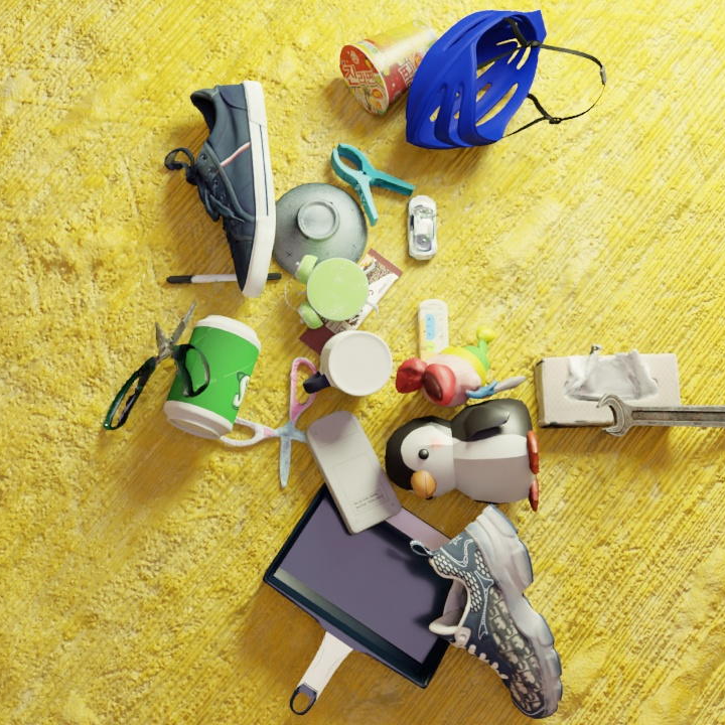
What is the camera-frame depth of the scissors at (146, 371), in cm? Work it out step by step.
Opposite edges: (102, 423), (211, 378)
Actual size across the line of sight: about 14.4 cm
Size in the image = sqrt((211 - 102)^2 + (423 - 378)^2) = 118 px
Focal length: about 920 px
Depth = focal length * actual size / size in the image = 920 * 14.4 / 118 = 112.3 cm
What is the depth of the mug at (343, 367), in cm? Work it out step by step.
Opposite edges: (304, 380), (388, 380)
Actual size across the line of sight: about 10.5 cm
Size in the image = 388 - 304 = 84 px
Depth = focal length * actual size / size in the image = 920 * 10.5 / 84 = 115.0 cm
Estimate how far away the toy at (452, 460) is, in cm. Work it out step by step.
Opposite edges: (384, 455), (539, 455)
Actual size across the line of sight: about 19.3 cm
Size in the image = 539 - 384 = 155 px
Depth = focal length * actual size / size in the image = 920 * 19.3 / 155 = 114.6 cm
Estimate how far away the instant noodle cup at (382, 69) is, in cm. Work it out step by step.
Opposite edges: (431, 27), (362, 107)
Actual size across the line of sight: about 14.1 cm
Size in the image = sqrt((431 - 362)^2 + (107 - 27)^2) = 106 px
Depth = focal length * actual size / size in the image = 920 * 14.1 / 106 = 122.4 cm
